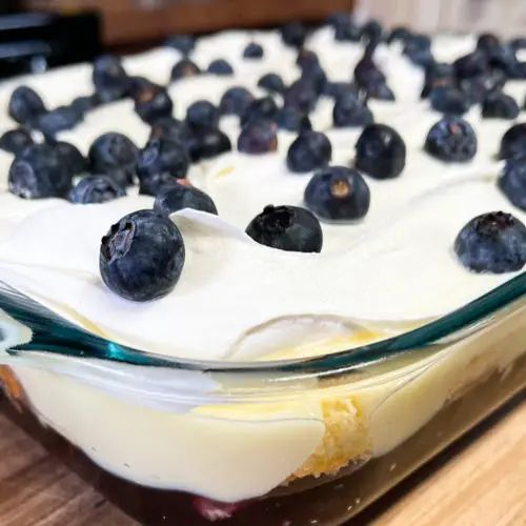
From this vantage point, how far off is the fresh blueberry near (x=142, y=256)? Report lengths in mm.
203 mm or so.
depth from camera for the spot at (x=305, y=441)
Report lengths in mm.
Depth: 201 mm.
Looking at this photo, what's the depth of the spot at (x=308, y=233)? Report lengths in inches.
I'd say 9.0 in.
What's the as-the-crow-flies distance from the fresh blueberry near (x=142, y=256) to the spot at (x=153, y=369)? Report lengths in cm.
About 2.3 cm, straight-line.
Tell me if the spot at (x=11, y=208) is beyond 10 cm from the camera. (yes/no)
yes
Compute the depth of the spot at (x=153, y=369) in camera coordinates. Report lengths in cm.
18.9 cm from the camera.
